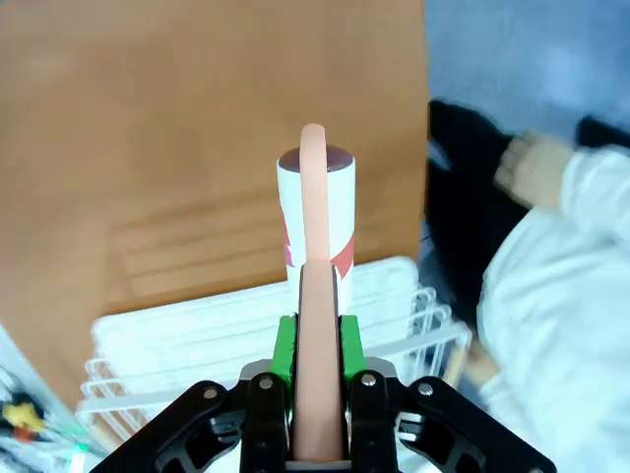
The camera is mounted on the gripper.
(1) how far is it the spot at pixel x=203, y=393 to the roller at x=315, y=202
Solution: That's roughly 0.087 metres.
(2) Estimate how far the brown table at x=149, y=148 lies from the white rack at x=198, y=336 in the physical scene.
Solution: About 0.242 metres apart.
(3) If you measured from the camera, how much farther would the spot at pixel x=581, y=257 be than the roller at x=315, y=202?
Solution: 0.219 metres, approximately.
